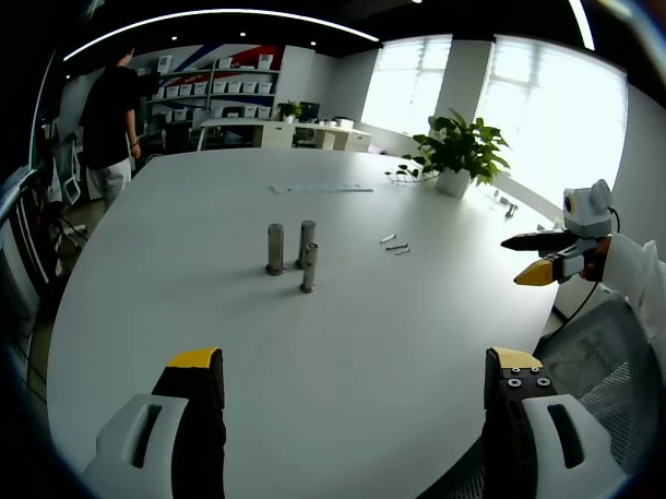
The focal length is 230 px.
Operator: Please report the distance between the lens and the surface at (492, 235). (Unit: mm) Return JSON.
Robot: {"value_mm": 575}
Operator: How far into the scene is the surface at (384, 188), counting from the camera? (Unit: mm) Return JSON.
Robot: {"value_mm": 709}
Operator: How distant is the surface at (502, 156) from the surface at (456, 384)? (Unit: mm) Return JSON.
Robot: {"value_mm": 2690}
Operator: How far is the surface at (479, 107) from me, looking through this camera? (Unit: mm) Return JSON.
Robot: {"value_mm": 1926}
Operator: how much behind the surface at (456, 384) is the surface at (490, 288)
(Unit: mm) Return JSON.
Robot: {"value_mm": 155}
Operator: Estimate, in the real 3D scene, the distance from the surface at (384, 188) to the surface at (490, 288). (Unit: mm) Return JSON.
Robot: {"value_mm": 468}
